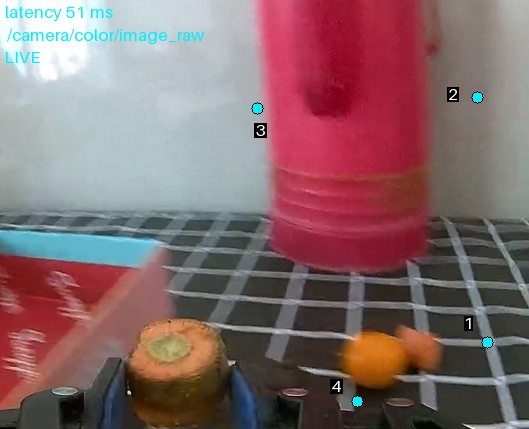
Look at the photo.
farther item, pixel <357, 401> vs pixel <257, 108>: pixel <257, 108>
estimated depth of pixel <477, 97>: 0.453 meters
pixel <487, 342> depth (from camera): 0.279 meters
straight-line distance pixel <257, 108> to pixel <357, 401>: 0.343 meters
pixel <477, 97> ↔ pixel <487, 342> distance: 0.275 meters
